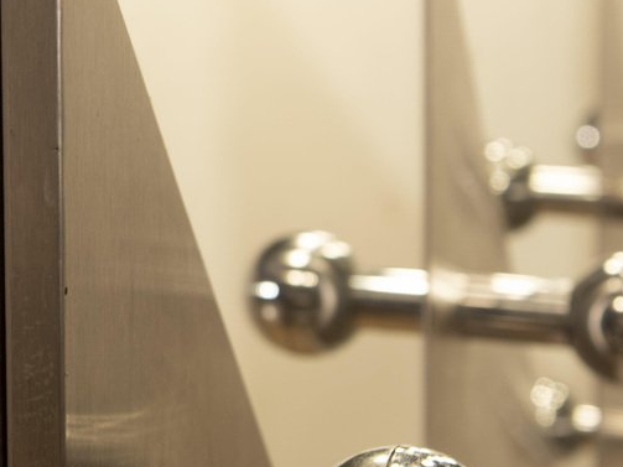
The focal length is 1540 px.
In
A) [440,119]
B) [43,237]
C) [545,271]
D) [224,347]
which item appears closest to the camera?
[43,237]

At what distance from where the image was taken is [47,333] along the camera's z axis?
0.24 m

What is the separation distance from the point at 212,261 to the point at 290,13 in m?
0.06

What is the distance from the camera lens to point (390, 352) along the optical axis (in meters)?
0.39

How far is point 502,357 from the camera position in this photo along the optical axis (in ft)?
1.50

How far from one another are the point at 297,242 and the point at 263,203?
2 cm

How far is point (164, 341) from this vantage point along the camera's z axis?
10.9 inches

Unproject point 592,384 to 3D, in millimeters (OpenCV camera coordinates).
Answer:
(98, 53, 542)

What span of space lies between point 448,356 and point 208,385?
135 mm

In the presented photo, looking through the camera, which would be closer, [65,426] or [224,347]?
[65,426]

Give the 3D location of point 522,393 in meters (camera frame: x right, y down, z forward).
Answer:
(0.07, 0.05, 0.48)

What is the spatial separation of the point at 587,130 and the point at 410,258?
0.51 ft

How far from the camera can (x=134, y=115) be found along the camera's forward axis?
27 centimetres

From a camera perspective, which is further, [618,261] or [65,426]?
[618,261]

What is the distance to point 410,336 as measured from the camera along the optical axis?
15.5 inches

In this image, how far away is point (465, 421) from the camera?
1.43ft

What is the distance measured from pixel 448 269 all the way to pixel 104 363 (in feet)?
0.58

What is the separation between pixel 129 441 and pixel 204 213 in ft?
0.17

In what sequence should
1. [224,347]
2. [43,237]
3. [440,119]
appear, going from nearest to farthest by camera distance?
[43,237] < [224,347] < [440,119]

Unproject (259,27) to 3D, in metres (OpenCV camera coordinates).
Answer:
(-0.01, -0.04, 0.32)

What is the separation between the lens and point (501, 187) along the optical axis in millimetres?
452

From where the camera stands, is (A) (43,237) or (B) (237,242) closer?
(A) (43,237)

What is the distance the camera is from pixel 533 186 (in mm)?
470
